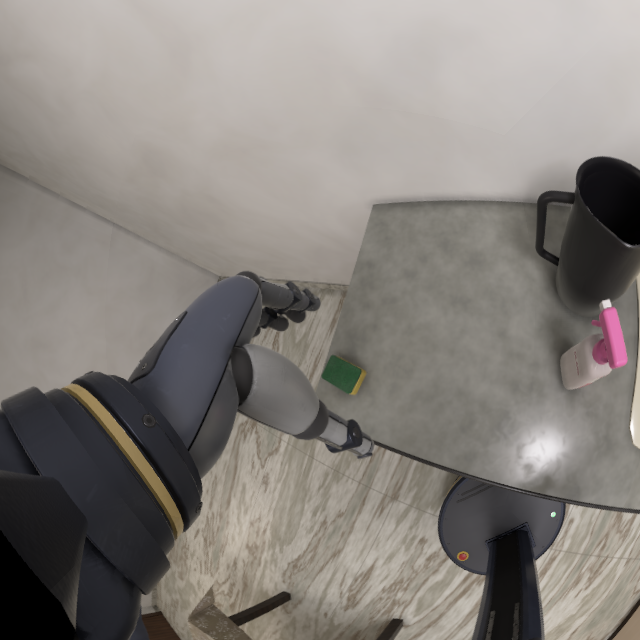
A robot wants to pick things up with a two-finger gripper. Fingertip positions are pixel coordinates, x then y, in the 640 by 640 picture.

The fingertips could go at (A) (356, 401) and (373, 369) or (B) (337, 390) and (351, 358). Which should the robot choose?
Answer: B

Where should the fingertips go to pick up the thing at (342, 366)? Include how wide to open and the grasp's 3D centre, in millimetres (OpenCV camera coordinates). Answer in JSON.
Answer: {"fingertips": [[338, 390], [353, 359]], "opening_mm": 84, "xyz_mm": [63, 133, 650]}

